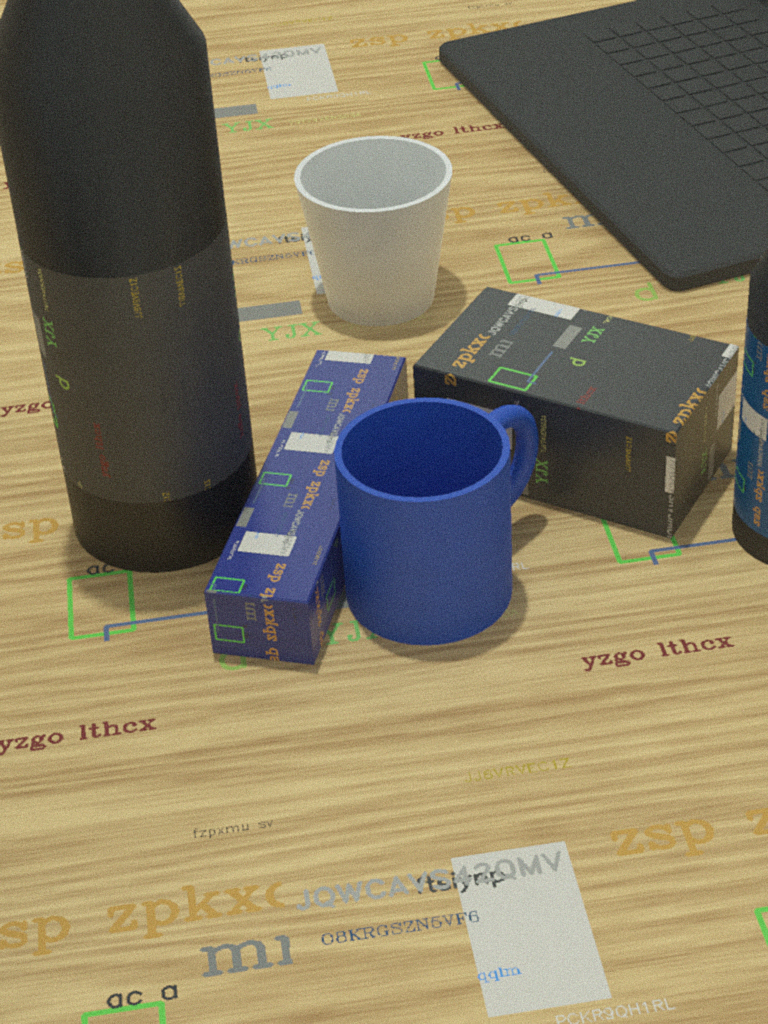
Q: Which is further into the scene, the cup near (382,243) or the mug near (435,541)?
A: The cup.
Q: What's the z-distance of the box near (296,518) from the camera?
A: 0.846m.
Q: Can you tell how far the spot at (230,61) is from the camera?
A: 1.300m.
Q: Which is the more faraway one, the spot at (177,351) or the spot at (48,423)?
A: The spot at (48,423).
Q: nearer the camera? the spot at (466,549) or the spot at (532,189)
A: The spot at (466,549).
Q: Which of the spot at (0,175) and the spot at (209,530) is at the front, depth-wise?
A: The spot at (209,530).
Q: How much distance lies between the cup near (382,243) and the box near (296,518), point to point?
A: 0.205m.
